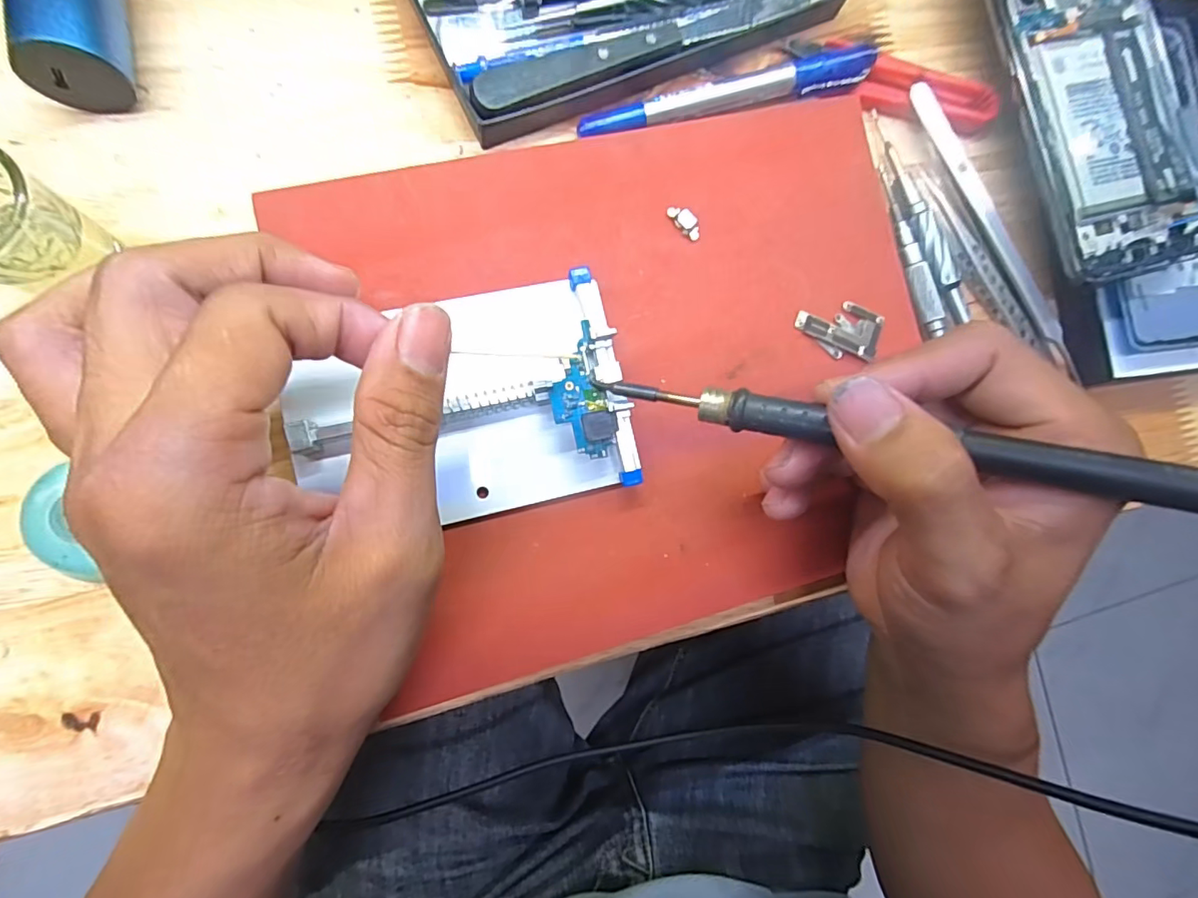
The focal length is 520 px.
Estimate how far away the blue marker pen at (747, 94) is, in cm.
21.1
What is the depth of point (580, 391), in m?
0.183
